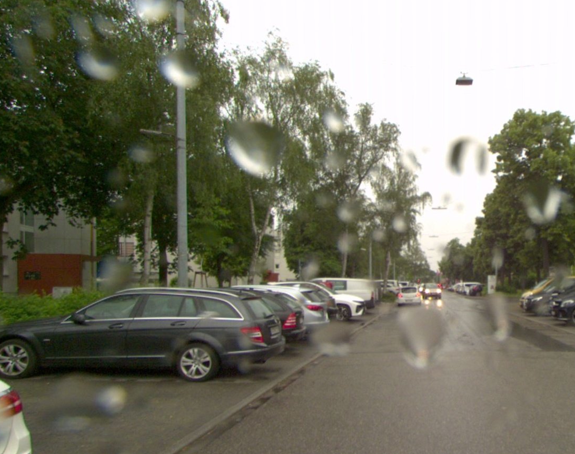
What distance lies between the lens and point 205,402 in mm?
7236

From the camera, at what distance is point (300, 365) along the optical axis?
33.1 ft

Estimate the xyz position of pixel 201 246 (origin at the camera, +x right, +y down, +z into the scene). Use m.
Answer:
(-3.83, 1.08, 26.60)

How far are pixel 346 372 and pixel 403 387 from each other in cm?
190

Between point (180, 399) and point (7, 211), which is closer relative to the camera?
point (180, 399)

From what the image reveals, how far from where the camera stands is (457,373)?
8.10 metres

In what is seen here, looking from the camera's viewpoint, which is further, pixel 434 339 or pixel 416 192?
pixel 416 192

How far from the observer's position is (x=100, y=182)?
24846 mm

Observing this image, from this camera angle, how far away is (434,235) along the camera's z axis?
66.6 metres

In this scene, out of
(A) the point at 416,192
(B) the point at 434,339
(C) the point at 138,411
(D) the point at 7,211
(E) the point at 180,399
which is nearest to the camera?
(C) the point at 138,411

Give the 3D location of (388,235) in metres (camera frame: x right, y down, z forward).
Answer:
(8.07, 0.60, 37.23)

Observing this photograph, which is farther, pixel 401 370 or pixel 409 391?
pixel 401 370

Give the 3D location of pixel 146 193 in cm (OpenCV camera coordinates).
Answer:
(-452, -105, 1949)

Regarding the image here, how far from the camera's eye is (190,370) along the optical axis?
7.98 m

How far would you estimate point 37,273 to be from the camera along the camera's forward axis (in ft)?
120

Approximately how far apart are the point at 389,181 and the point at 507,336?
32413mm

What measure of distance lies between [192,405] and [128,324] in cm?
197

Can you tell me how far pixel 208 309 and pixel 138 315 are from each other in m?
1.10

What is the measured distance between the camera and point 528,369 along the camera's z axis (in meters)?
8.14

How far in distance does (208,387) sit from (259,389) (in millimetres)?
793

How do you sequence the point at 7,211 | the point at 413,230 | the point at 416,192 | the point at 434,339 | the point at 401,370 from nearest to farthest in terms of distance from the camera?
the point at 401,370, the point at 434,339, the point at 7,211, the point at 413,230, the point at 416,192

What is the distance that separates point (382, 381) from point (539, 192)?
978 inches

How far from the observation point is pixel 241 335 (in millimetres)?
7921
